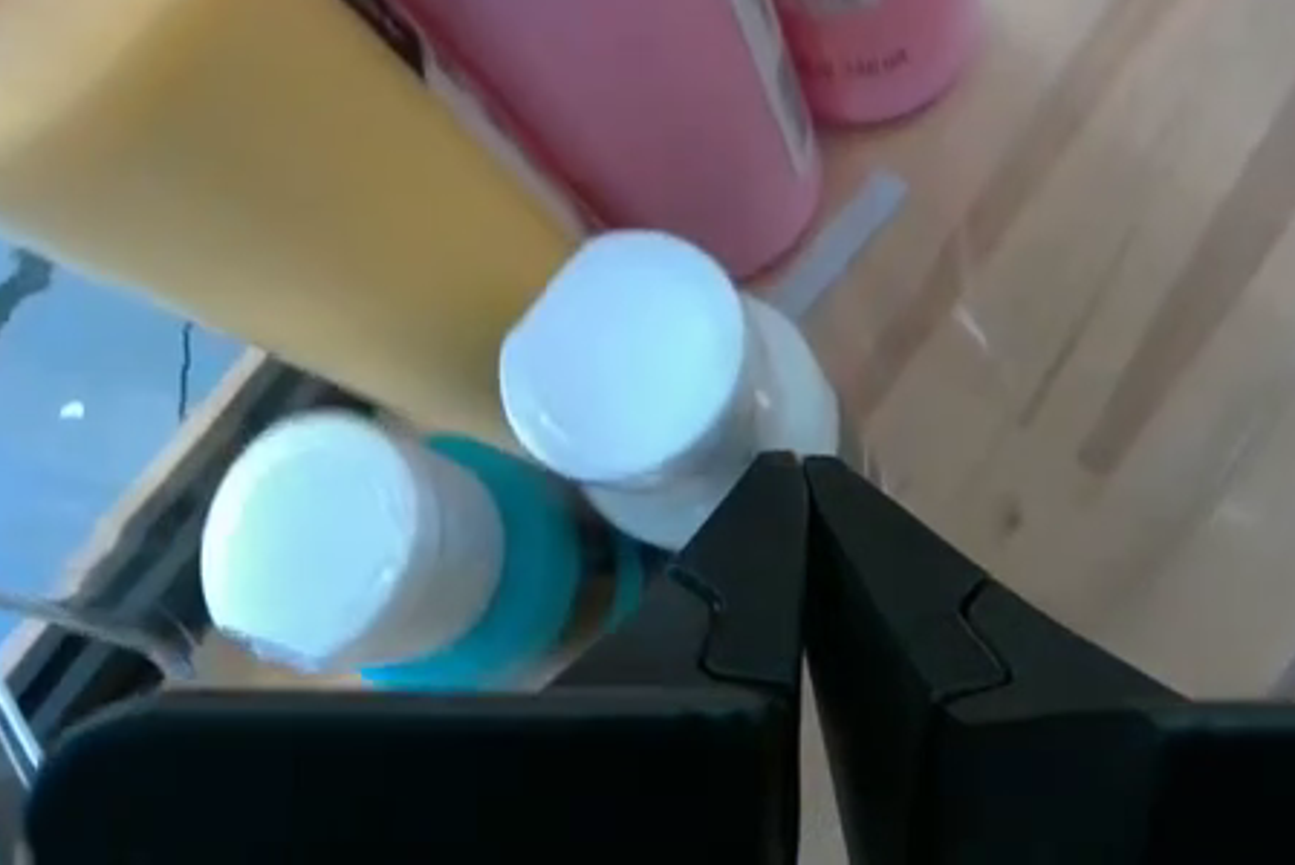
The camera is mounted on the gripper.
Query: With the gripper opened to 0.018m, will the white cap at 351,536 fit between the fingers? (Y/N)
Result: N
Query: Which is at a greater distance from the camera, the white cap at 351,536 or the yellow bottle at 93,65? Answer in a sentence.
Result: Looking at the white cap at 351,536 and the yellow bottle at 93,65, the one further back is the white cap.
